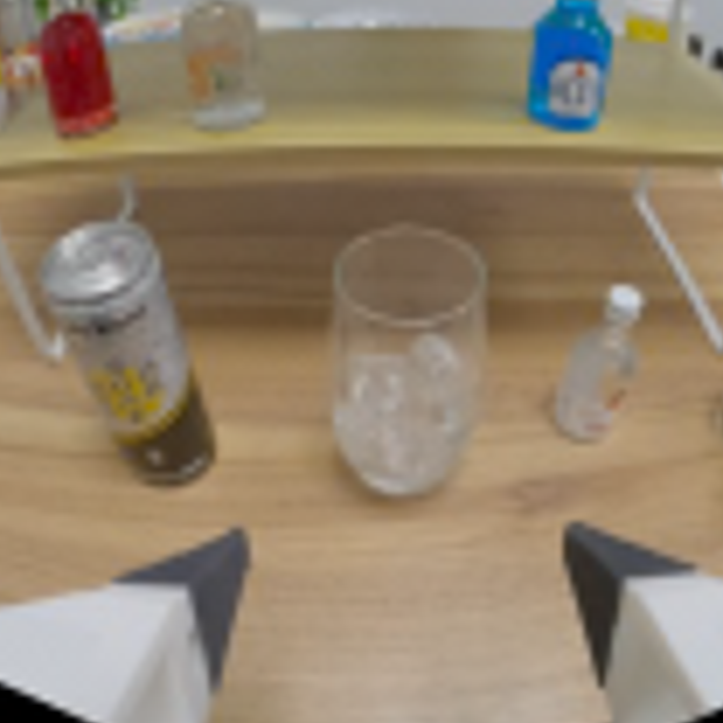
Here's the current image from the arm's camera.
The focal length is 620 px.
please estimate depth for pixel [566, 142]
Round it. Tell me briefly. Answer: Estimated at 0.27m.
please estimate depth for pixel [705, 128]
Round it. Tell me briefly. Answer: Estimated at 0.28m.
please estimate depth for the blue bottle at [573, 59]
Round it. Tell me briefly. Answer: Estimated at 0.25m.
